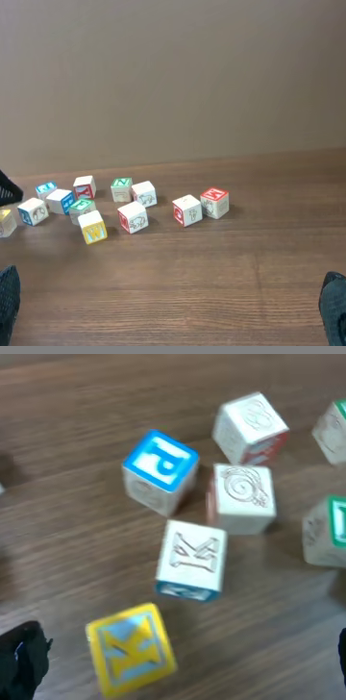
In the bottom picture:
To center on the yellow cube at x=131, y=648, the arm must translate left.
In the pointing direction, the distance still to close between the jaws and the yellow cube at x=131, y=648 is 0.02 meters.
